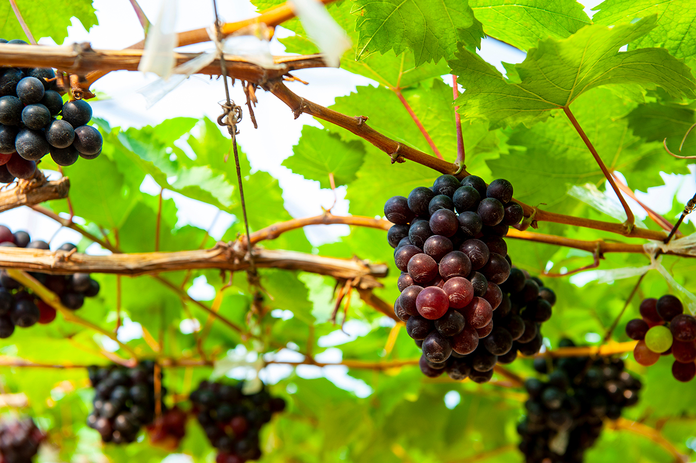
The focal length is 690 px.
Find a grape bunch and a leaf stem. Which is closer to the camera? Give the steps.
Grape bunch: at (463, 278), depth ≈ 40.8 cm
Leaf stem: at (602, 167), depth ≈ 47.4 cm
Comparison: 40.8 < 47.4
Closer to the camera: grape bunch
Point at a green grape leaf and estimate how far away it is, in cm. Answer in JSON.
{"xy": [326, 157], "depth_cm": 62.7}
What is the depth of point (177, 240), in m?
0.72
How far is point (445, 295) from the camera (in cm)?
40.4
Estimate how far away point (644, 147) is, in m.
0.60
